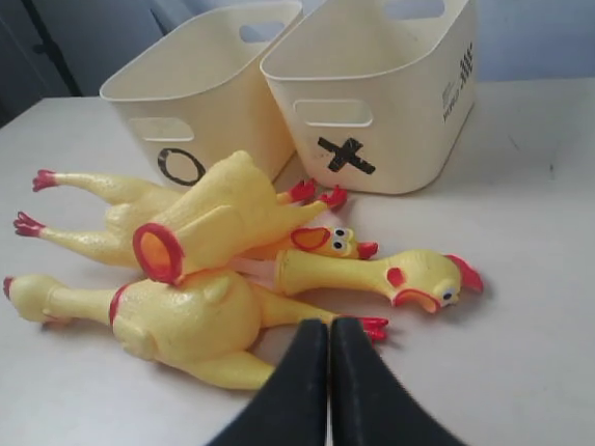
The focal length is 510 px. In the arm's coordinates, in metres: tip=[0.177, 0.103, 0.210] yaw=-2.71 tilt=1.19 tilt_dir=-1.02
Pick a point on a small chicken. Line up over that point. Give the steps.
Small chicken: at (197, 328)
Going straight down, the gripper lands: below the image
Offset right in the image ≈ -0.143 m
Offset up in the image ≈ 0.152 m
Image right, in the arm's axes = (cos(yaw), sin(yaw)) = (cos(-2.71), sin(-2.71)) = (-0.908, -0.418)
Image up, in the arm's axes = (-sin(yaw), cos(yaw)) = (0.418, -0.908)
Move = offset right · image right + offset up · image up = -0.143 · (-0.908, -0.418) + 0.152 · (0.418, -0.908) = (0.193, -0.078) m
Target = tip + move = (0.177, 0.103) + (0.193, -0.078) = (0.370, 0.025) m
Distance to move = √(0.193² + (-0.078)²) = 0.208 m
Already lined up (within 0.02 m)? 0.208 ≥ 0.02, so no
